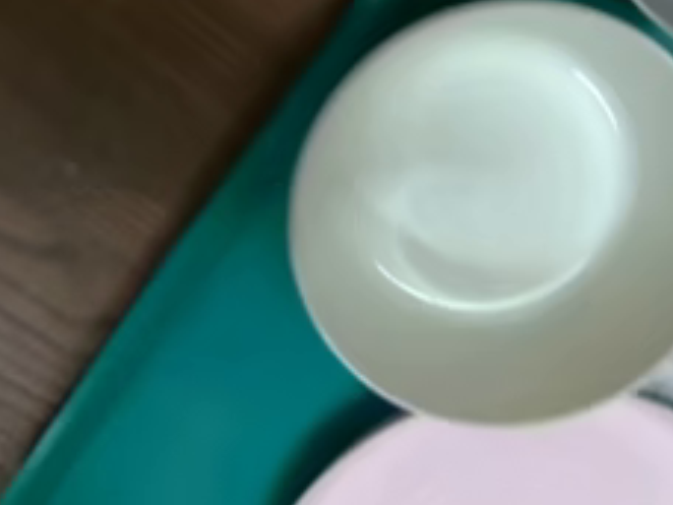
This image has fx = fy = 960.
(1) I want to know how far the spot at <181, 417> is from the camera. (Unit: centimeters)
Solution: Approximately 32.3 centimeters.
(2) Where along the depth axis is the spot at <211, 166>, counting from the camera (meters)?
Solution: Roughly 0.296 meters.
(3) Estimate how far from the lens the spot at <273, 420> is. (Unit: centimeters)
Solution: Around 32.5 centimeters.
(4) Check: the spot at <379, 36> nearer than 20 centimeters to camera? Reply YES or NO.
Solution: NO
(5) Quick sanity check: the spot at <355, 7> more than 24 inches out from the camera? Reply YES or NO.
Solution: NO
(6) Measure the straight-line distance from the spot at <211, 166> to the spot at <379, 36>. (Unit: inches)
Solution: The distance is about 2.6 inches.
